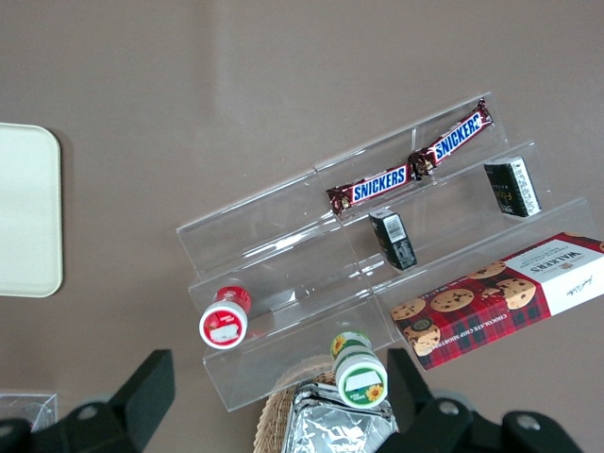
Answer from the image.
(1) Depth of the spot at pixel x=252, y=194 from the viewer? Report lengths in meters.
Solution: 0.575 m
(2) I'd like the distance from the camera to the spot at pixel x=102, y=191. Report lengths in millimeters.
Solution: 567 mm
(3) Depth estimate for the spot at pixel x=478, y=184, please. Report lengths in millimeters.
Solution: 599 mm
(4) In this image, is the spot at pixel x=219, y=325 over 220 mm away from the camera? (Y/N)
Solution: Y
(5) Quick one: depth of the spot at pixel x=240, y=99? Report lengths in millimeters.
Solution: 561 mm
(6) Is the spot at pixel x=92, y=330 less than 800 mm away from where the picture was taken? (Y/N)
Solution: Y
